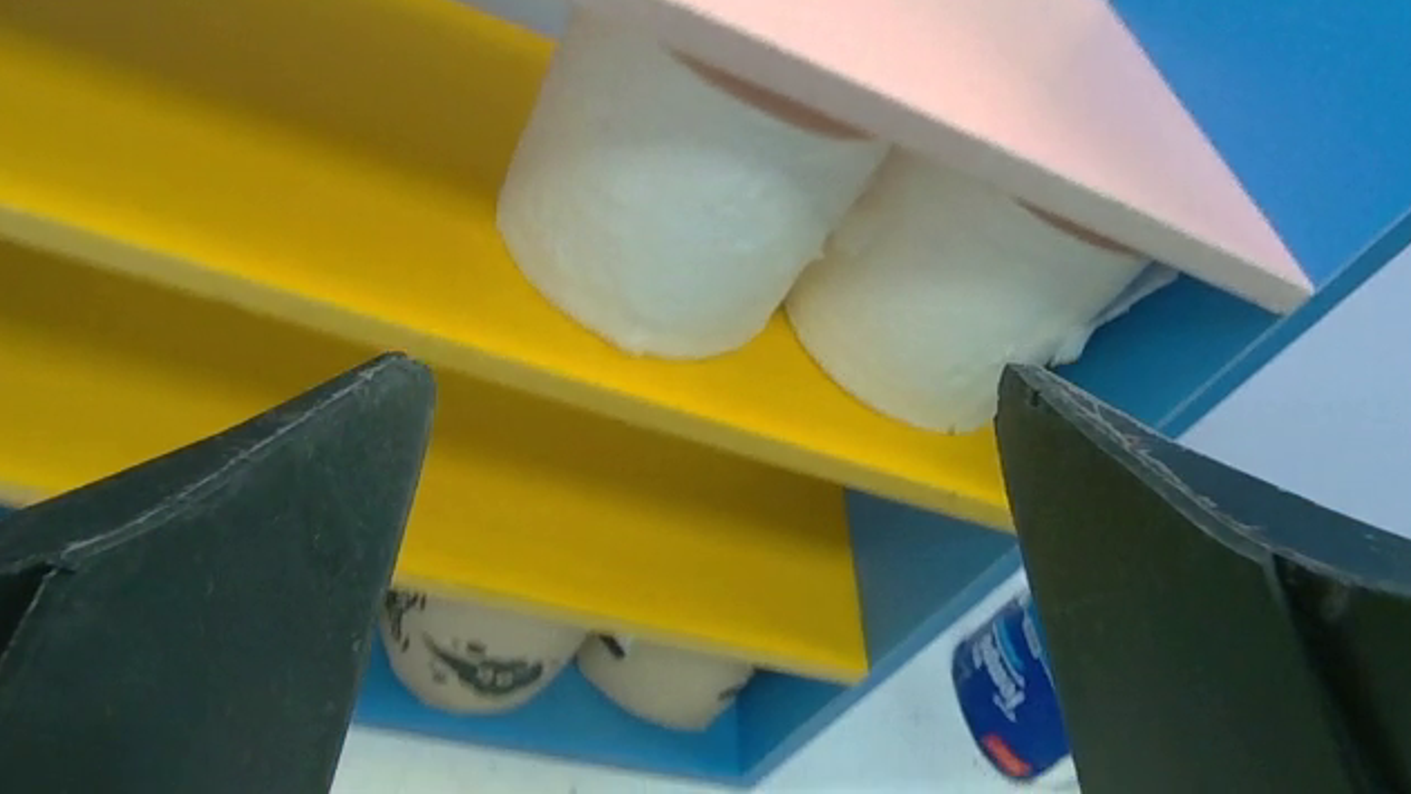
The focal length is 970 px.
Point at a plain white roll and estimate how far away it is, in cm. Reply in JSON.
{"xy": [678, 195], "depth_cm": 28.8}
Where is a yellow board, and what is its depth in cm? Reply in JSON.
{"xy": [117, 79], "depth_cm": 30.5}
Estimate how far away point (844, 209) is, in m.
0.317
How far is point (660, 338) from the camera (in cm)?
32.4
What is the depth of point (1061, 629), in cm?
11.8
